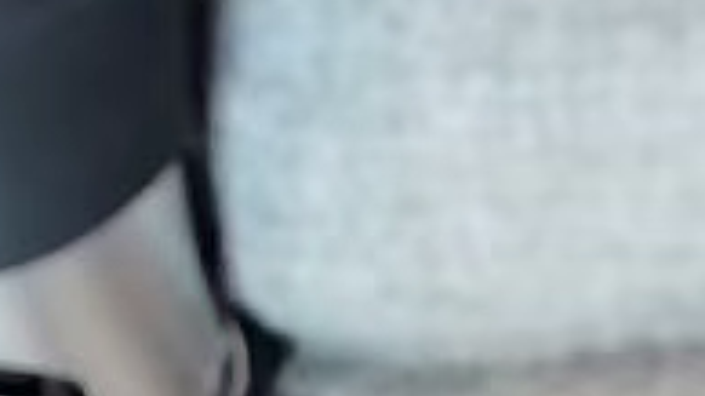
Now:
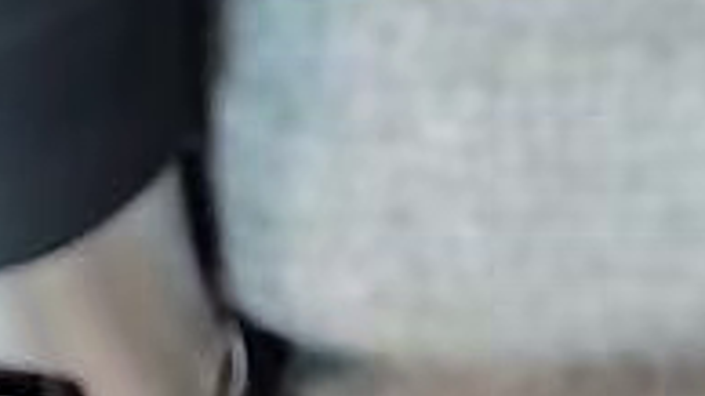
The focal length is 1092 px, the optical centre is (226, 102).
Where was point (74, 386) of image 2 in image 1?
on the gripper
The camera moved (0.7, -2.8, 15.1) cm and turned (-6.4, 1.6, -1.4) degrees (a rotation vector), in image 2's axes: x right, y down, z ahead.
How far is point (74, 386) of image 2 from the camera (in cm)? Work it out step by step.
Same point in image 1: it moves with the camera, so can't triangulate
Estimated depth ~ 9.3 cm
